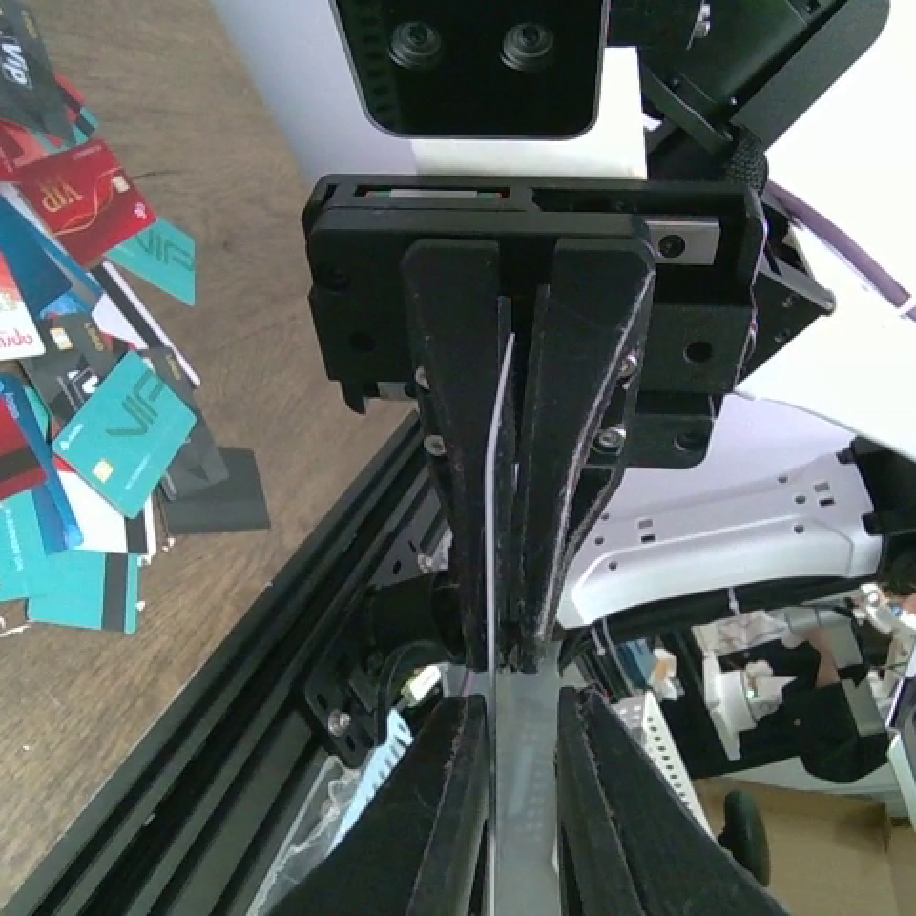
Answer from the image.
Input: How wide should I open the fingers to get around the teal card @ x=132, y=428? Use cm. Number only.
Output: 5.3
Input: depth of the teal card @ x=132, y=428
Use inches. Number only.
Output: 15.7
